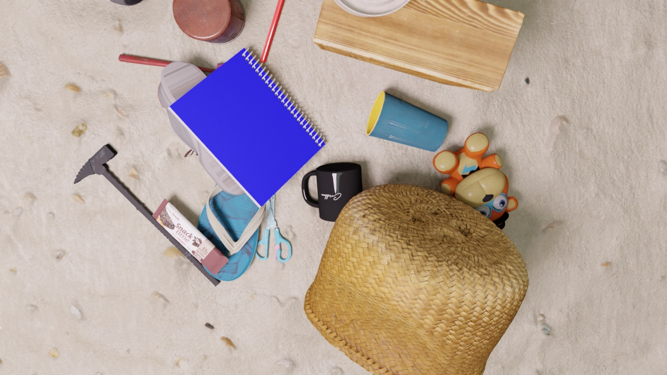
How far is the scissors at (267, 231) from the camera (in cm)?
88.8
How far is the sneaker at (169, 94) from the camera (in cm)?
80.5
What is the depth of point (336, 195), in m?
0.799
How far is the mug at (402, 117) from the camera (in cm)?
80.5
